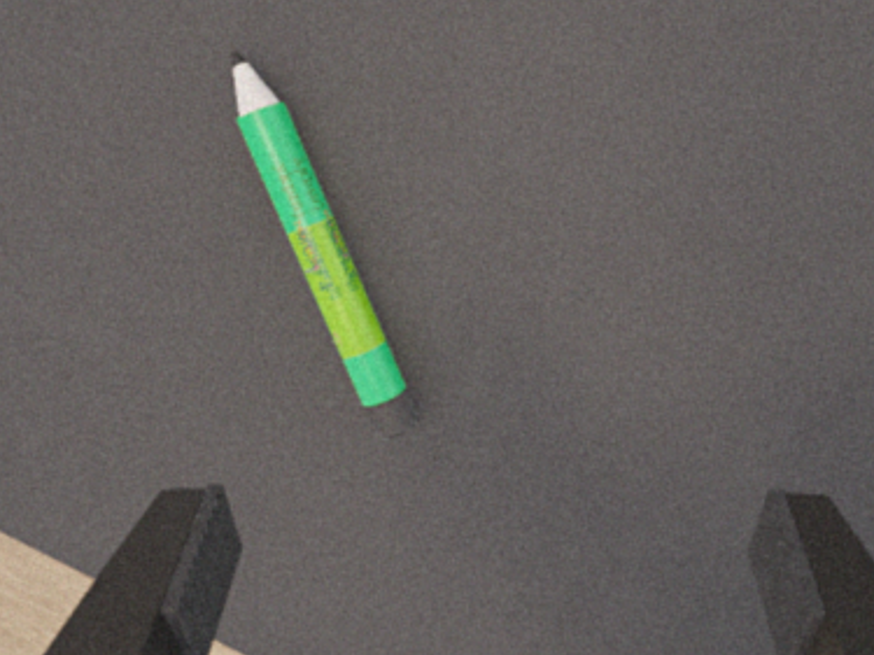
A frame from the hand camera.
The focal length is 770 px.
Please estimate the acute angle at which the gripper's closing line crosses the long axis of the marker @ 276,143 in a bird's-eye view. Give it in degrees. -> 68
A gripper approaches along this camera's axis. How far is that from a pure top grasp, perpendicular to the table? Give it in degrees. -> 27
